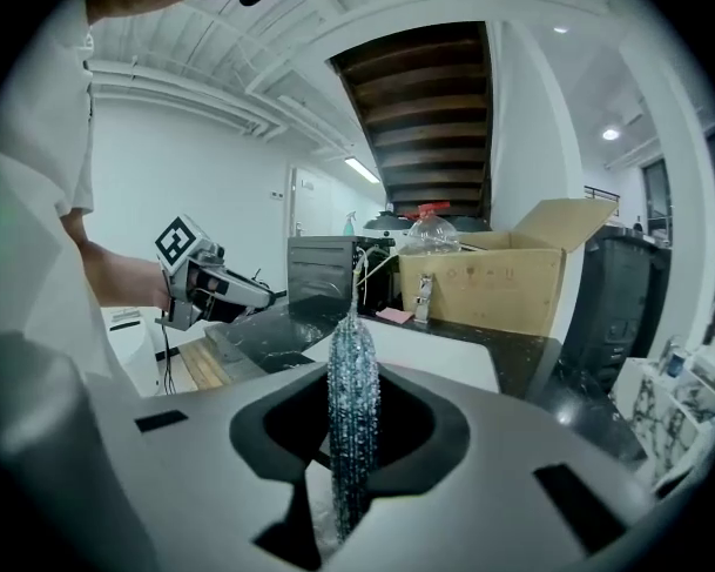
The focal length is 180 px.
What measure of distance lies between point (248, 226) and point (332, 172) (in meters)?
2.018

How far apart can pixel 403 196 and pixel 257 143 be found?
212.6 centimetres

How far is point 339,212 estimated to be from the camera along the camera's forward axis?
3436 millimetres

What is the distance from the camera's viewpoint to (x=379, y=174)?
200.3cm

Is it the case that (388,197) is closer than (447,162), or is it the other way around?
(447,162)

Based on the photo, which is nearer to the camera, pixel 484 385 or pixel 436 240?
pixel 484 385

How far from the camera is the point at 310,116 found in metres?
1.522

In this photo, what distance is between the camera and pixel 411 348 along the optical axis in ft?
1.510

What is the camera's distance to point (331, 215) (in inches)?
128.14

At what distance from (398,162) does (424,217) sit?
150.5 cm

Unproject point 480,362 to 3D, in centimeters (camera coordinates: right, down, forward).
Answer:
(30.9, 19.4, 37.8)

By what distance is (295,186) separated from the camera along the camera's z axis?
242.8 centimetres

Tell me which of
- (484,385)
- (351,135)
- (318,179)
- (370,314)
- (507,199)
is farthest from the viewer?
(318,179)

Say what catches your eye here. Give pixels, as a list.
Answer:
- silvery mesh scrubber [353, 405]

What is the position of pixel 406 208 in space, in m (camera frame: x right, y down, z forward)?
(0.716, -1.118, 2.383)

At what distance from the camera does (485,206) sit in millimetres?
1915

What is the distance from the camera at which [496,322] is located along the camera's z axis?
51.5cm

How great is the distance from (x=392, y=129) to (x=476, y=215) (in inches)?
59.66
